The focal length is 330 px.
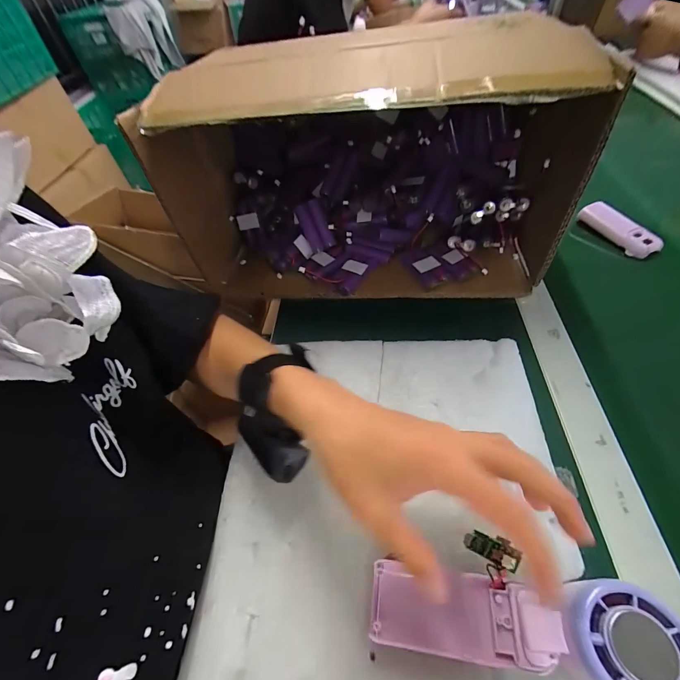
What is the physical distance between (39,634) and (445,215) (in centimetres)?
51.1

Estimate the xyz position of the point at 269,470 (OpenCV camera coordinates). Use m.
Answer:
(-0.054, 0.099, 0.249)

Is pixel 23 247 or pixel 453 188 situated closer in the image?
pixel 23 247

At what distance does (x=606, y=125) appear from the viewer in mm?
269

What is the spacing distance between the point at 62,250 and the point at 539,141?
48.6 centimetres

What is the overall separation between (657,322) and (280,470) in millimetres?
552

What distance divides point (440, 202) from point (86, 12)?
265.5cm

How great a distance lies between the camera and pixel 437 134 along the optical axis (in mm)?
441

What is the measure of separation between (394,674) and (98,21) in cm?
292.2

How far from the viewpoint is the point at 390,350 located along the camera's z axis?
365mm

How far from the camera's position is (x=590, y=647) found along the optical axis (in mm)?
171

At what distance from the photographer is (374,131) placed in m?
0.466

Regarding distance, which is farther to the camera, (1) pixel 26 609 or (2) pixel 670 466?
(2) pixel 670 466

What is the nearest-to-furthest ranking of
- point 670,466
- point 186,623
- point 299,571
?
point 186,623
point 299,571
point 670,466

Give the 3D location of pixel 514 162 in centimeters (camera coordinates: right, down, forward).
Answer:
(23.0, -23.5, 43.5)

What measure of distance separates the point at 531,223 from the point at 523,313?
12.0 cm

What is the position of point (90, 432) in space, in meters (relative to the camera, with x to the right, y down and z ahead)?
(-0.142, 0.052, 0.187)

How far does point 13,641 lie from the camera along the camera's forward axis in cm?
13.6

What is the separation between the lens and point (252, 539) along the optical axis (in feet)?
0.855

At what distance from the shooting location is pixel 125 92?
2121mm

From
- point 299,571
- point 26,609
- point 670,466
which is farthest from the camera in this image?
point 670,466

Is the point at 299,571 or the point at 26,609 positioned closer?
the point at 26,609

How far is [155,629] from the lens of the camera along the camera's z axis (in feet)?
0.625
